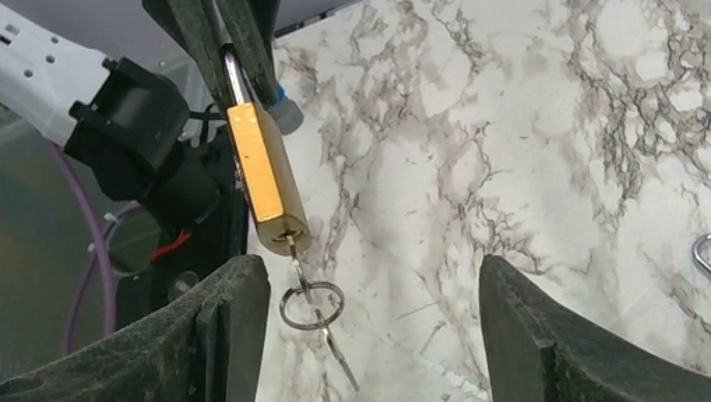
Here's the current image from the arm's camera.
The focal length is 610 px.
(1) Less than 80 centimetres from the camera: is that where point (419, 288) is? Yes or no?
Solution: yes
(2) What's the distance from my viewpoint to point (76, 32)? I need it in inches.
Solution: 29.4 inches
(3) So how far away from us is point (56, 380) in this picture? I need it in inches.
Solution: 3.1 inches
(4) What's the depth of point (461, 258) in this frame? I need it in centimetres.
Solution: 41.9 centimetres
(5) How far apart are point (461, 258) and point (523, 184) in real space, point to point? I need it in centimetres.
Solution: 7.2 centimetres
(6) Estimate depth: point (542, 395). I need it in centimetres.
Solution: 8.1 centimetres
